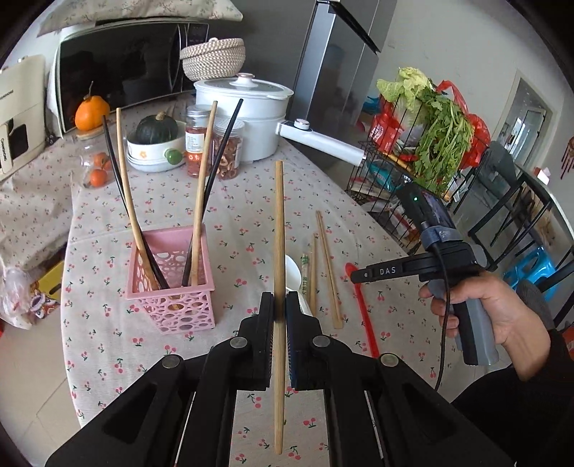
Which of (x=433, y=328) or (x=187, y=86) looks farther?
(x=187, y=86)

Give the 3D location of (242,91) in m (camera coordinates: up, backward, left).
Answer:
(0.289, -0.348, 0.072)

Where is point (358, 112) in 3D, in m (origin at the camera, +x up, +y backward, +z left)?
(0.841, -1.186, -0.506)

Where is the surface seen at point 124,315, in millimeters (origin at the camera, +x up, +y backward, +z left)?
(-92, -218, 198)

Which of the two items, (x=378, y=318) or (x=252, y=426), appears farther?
(x=378, y=318)

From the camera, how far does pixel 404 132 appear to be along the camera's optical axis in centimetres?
43.1

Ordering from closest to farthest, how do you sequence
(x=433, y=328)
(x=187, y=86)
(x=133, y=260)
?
(x=133, y=260) → (x=433, y=328) → (x=187, y=86)

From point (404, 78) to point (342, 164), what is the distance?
969mm

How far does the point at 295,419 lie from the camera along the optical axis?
182mm

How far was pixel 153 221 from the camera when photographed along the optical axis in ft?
1.069

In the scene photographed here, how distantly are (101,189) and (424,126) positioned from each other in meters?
0.729

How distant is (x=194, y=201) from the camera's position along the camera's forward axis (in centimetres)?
37.9

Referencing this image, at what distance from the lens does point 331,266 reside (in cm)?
34.3

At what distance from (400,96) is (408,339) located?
0.503 m

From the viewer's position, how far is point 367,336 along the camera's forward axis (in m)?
0.265

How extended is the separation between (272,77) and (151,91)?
15.56 inches

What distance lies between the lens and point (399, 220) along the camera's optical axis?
54.4 cm

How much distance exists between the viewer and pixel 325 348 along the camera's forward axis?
0.220ft

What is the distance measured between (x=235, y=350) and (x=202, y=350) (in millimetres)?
190

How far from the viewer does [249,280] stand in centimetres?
29.8

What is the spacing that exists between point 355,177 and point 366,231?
12.28 inches

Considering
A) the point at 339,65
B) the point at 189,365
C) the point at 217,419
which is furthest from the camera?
the point at 339,65
